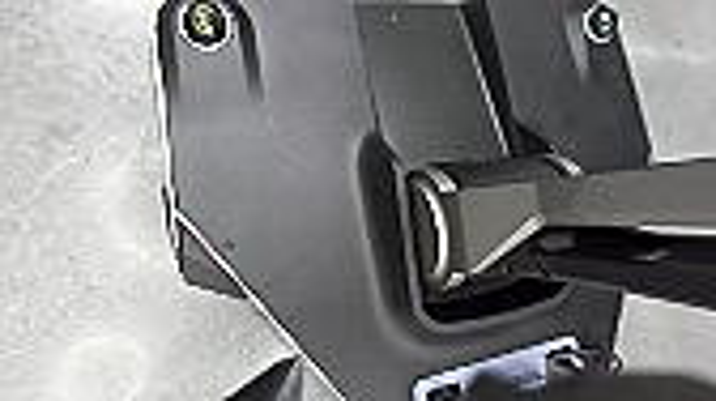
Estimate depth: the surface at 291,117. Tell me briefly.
About 42.2 centimeters from the camera.
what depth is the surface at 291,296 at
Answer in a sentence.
The depth is 38.8 centimeters.
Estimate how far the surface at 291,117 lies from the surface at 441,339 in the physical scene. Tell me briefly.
Around 28.9 centimeters, point to point.
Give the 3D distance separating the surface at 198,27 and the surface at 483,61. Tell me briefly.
Close to 37.0 centimeters.
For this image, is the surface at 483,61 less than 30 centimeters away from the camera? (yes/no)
no
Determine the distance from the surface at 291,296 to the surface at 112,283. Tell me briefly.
Around 43.1 centimeters, point to point.
